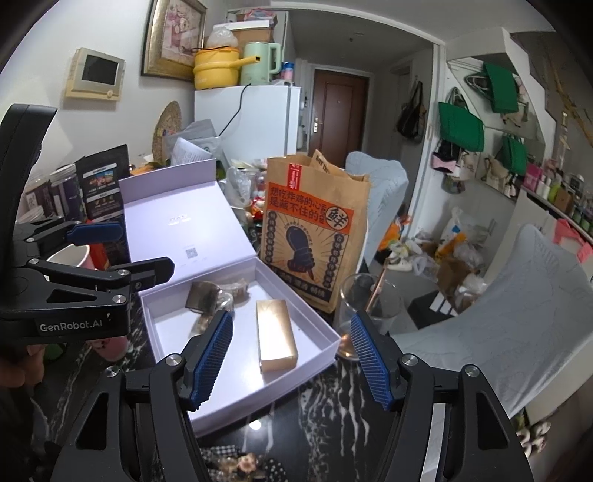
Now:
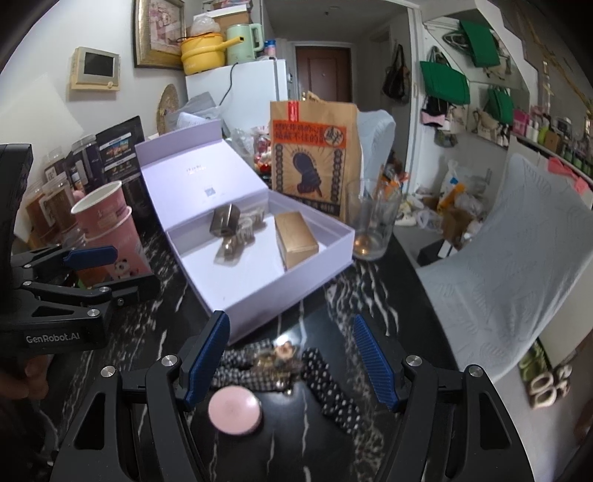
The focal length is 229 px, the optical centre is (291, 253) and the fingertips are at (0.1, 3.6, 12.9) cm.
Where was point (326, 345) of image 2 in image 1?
[290, 455]
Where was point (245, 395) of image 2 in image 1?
out of view
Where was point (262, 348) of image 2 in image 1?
[227, 454]
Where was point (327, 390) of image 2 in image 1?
out of view
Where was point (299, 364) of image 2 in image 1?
[260, 475]
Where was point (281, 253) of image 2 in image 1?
[259, 351]
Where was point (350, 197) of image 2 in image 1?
[345, 291]
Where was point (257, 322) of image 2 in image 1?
[226, 421]
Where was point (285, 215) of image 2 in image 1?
[269, 304]
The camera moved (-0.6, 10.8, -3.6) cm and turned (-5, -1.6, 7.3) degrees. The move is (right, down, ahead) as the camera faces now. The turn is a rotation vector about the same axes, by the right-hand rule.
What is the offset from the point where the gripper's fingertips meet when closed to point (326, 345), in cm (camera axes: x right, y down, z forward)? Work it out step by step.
Match in image 1: (290, 455)
Lens distortion: too large to triangulate
Estimated depth ≈ 24.4 cm
Right of the camera ≈ 3.9 cm
Down from the camera ≈ 10.6 cm
Offset = (right, down, depth) - fingertips = (3.9, 10.6, 24.4) - (0.1, 3.6, 12.9) = (3.8, 7.0, 11.5) cm
If I closed now, would that point be between the fingertips? no
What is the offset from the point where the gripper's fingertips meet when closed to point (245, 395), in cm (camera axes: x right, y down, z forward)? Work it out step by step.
Match in image 1: out of view, so can't triangulate
Estimated depth ≈ 18.1 cm
Right of the camera ≈ -4.3 cm
Down from the camera ≈ 13.4 cm
Offset = (right, down, depth) - fingertips = (-4.3, 13.4, 18.1) - (0.1, 3.6, 12.9) = (-4.4, 9.8, 5.2) cm
If I closed now, would that point be between the fingertips? no
